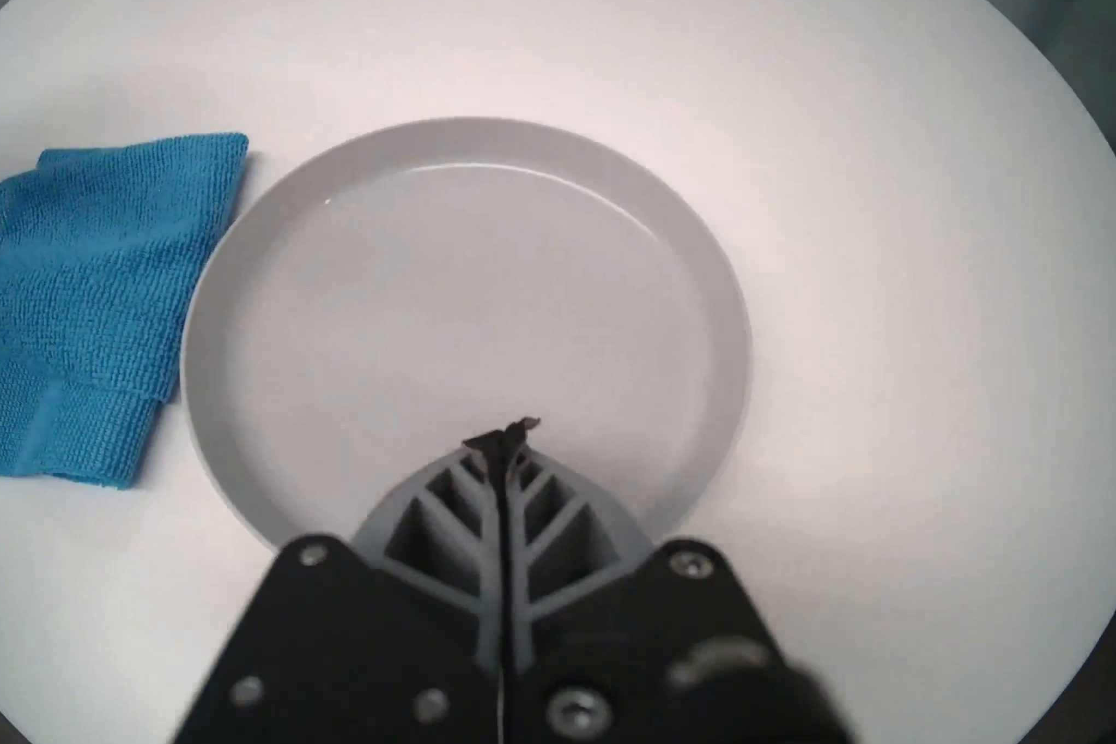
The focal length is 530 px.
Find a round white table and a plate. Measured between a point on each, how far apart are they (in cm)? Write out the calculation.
Round white table: at (486, 2), depth ≈ 32.0 cm
Plate: at (467, 302), depth ≈ 19.8 cm
Difference across the image ≈ 18.7 cm
Depth difference = 32.0 - 19.8 = 12.2 cm
Straight-line distance = sqrt(difference across the image^2 + depth difference^2) = sqrt(18.7^2 + 12.2^2) = 22.3 cm
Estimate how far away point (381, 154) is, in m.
0.224
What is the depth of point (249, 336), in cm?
18.4
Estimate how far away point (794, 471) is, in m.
0.165
